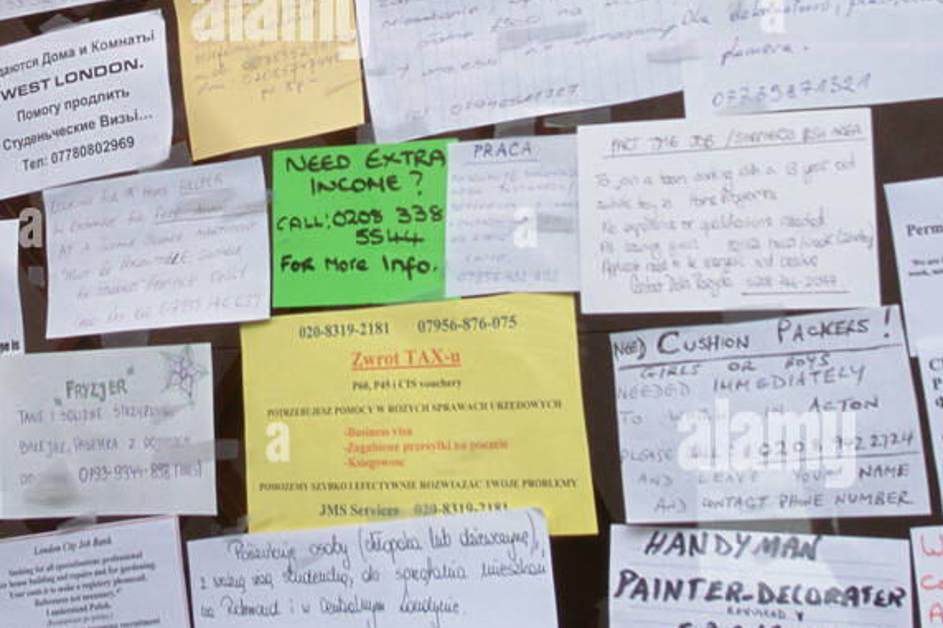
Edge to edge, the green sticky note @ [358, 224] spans 10.2 cm.
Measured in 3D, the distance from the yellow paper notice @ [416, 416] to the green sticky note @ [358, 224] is 11.9 cm.
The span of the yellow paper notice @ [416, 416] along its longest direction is 20.1 cm.
